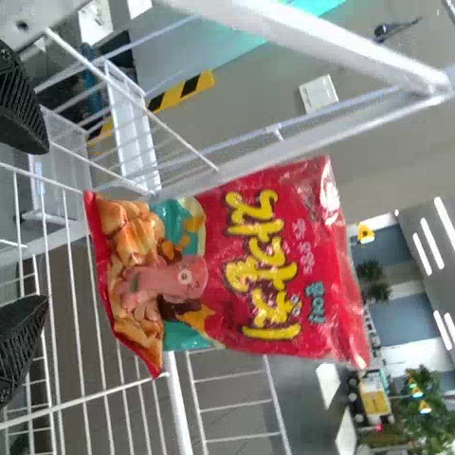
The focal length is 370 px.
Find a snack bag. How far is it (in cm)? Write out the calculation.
Location: (245, 261)
Opposite edges: (103, 297), (350, 260)
Size in pixels = sqrt((350 - 103)**2 + (297 - 260)**2) = 250 px
Real size ~ 20.6 cm
Depth = focal length * real size / size in pixels = 370 * 20.6 / 250 = 30.5 cm
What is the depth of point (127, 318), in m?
0.309
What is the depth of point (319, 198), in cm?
31.1
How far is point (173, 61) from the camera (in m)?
1.757
